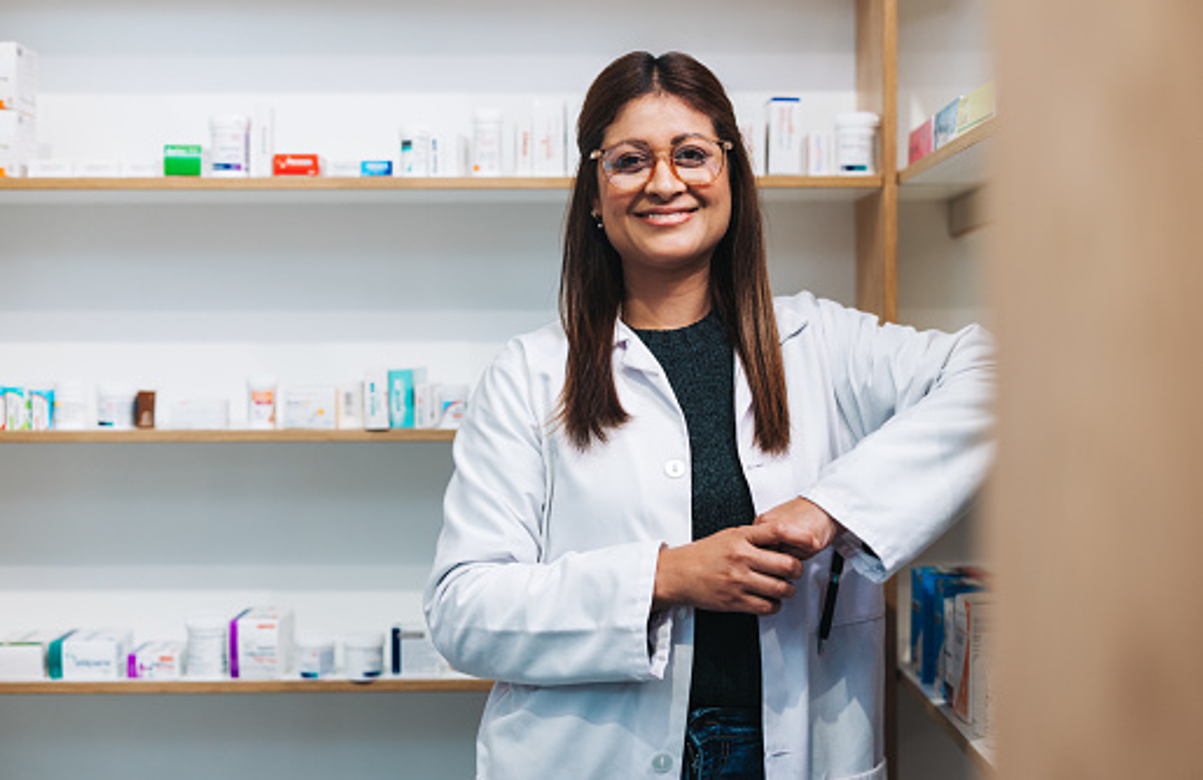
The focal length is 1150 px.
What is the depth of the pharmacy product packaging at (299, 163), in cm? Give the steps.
Endpoints: (272, 164), (320, 164)
Actual size ≈ 10.1 cm
Size in pixels = 320 − 272 = 48 px
Distance from the camera = focal length × actual size / size in pixels = 1150 × 10.1 / 48 = 242.0 cm
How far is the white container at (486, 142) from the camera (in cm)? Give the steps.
Endpoints: (486, 109), (486, 175)
Actual size ≈ 13.5 cm
Size in pixels = 175 − 109 = 66 px
Distance from the camera = focal length × actual size / size in pixels = 1150 × 13.5 / 66 = 235.2 cm
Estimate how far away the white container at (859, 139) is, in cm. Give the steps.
Endpoints: (856, 112), (856, 173)
Actual size ≈ 12.6 cm
Size in pixels = 173 − 112 = 61 px
Distance from the camera = focal length × actual size / size in pixels = 1150 × 12.6 / 61 = 237.5 cm
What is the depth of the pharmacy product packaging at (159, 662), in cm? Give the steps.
Endpoints: (126, 660), (184, 660)
Actual size ≈ 12.1 cm
Size in pixels = 184 − 126 = 58 px
Distance from the camera = focal length × actual size / size in pixels = 1150 × 12.1 / 58 = 239.9 cm
